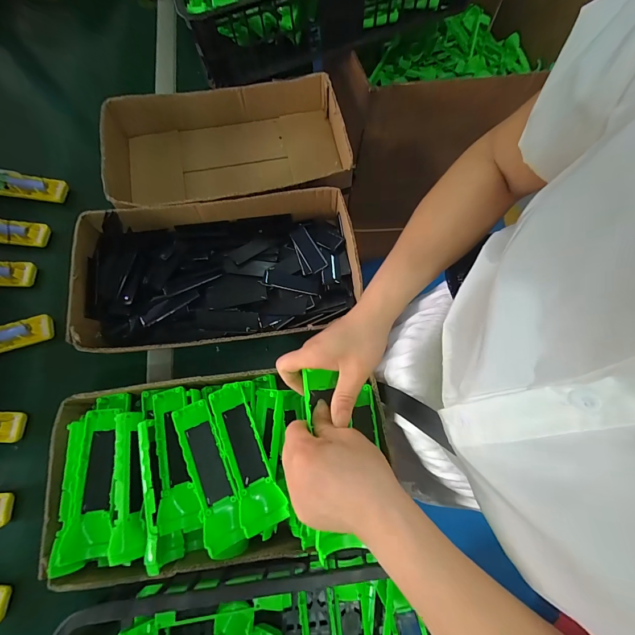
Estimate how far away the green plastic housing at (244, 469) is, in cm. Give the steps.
Opposite edges: (229, 385), (269, 537)
True size ≈ 18.5 cm
Size in pixels = √((269 − 229)² + (537 − 385)²) = 157 px
Focal length ≈ 320 px
Distance from the camera = focal length × true size ÷ size in pixels = 320 × 18.5 ÷ 157 = 37.7 cm
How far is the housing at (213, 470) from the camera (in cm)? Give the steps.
Opposite edges: (192, 403), (231, 557)
True size ≈ 18.9 cm
Size in pixels = √((231 − 192)² + (557 − 403)²) = 159 px
Distance from the camera = focal length × true size ÷ size in pixels = 320 × 18.9 ÷ 159 = 38.0 cm
